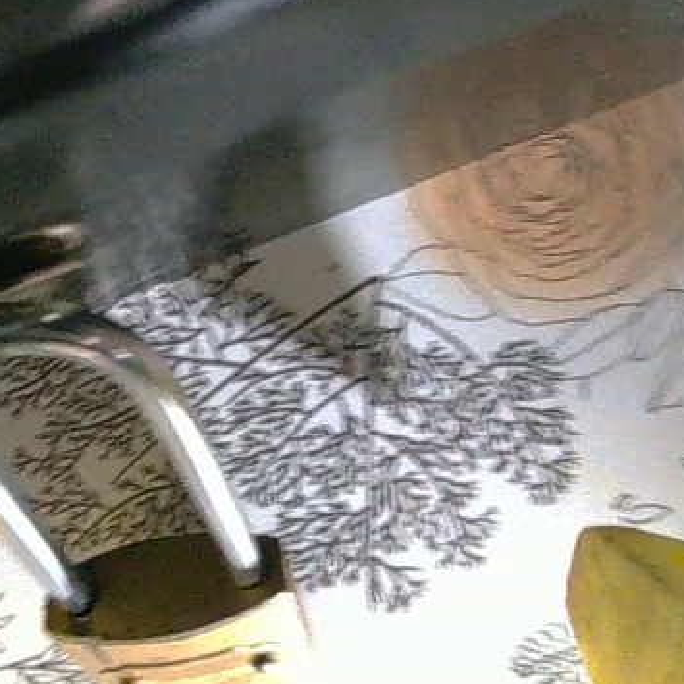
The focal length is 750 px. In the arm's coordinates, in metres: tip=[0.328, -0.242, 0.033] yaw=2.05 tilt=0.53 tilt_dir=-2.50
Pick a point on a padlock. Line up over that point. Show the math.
Padlock: at (178, 623)
Spot straight below the gripper: (256, 572)
Offset right in the image ≈ -0.008 m
Offset up in the image ≈ -0.005 m
Image right, in the arm's axes = (cos(yaw), sin(yaw)) = (cos(2.05), sin(2.05)) = (-0.461, 0.887)
Image up, in the arm's axes = (-sin(yaw), cos(yaw)) = (-0.887, -0.461)
Move = offset right × image right + offset up × image up = -0.008 × (-0.461, 0.887) + (-0.005) × (-0.887, -0.461) = (0.008, -0.005) m
Target = tip + move = (0.328, -0.242) + (0.008, -0.005) = (0.336, -0.247) m
Distance to move = √(0.008² + (-0.005)²) = 0.009 m
Lined up before moving (within 0.02 m)? 0.009 < 0.02, so yes
